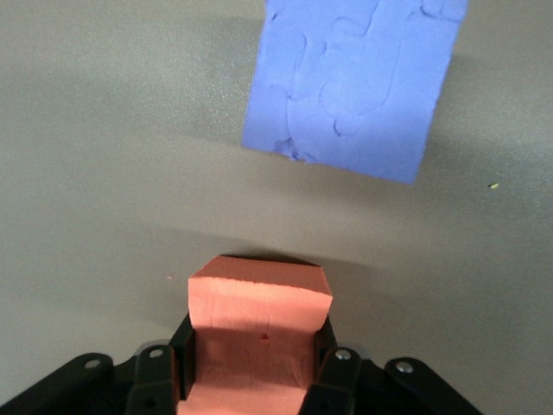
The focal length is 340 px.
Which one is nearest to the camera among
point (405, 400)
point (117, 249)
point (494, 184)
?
point (405, 400)

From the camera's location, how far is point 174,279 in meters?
0.20

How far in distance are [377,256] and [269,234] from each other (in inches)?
2.33

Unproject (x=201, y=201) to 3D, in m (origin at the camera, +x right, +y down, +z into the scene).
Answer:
(-0.043, -0.005, 0.186)

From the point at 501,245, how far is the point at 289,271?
4.33 inches

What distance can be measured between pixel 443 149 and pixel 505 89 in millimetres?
37

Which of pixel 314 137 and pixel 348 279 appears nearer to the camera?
pixel 314 137

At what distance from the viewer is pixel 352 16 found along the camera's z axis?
4.13 inches

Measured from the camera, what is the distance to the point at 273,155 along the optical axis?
6.86 inches

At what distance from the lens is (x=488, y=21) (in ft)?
0.48

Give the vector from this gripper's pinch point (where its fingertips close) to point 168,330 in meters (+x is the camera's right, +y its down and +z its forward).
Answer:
(-0.059, 0.013, 0.045)

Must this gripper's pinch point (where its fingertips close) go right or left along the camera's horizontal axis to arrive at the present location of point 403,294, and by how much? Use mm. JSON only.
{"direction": "right", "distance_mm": 78}

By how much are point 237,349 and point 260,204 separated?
0.08 meters

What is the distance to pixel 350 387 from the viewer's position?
0.317ft

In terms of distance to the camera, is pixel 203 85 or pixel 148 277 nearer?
pixel 203 85

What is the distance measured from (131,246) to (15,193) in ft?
0.26

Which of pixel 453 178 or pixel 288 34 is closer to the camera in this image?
pixel 288 34

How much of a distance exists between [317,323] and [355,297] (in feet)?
0.18

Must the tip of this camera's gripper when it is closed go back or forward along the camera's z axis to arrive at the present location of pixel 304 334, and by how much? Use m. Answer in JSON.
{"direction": "back", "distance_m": 0.034}

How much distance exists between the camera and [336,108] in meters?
0.11

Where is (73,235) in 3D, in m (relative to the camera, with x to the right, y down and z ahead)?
(-0.125, 0.015, 0.202)

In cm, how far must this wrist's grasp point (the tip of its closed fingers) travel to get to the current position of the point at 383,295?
7.2

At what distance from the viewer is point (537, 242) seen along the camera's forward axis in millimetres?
166

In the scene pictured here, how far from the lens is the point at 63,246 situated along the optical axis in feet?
0.67

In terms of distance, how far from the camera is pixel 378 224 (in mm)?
175

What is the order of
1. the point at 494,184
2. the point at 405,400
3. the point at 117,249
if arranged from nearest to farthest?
the point at 405,400 < the point at 494,184 < the point at 117,249

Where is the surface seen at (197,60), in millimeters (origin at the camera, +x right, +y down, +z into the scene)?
(-41, -76, 168)
